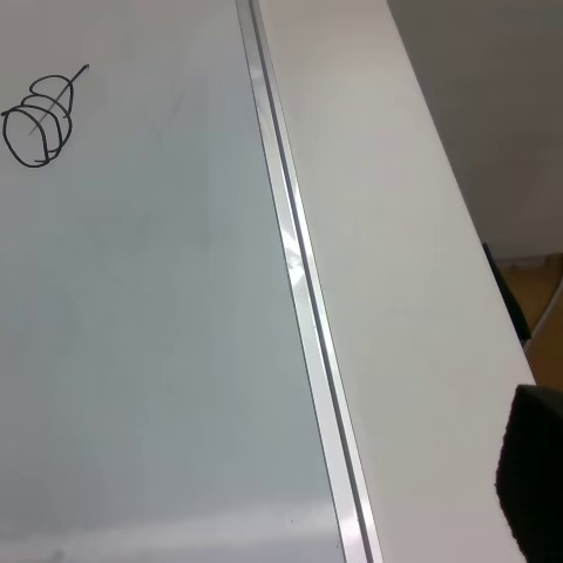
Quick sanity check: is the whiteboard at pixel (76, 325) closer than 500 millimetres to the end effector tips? yes
